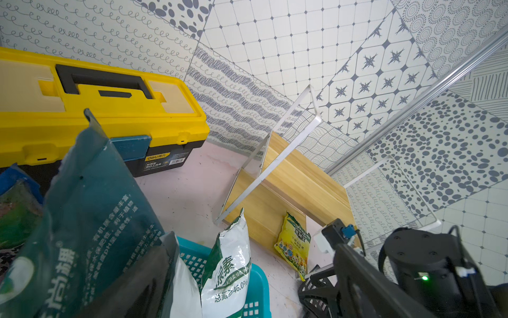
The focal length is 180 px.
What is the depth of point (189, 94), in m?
0.442
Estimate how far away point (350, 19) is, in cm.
48.5
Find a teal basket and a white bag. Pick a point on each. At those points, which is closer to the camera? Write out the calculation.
Teal basket: at (194, 253), depth ≈ 30.4 cm
White bag: at (226, 273), depth ≈ 26.5 cm
Depths: 26.5 < 30.4
Closer: white bag
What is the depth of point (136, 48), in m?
0.458
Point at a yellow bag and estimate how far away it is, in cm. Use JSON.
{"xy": [293, 243], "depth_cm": 50.3}
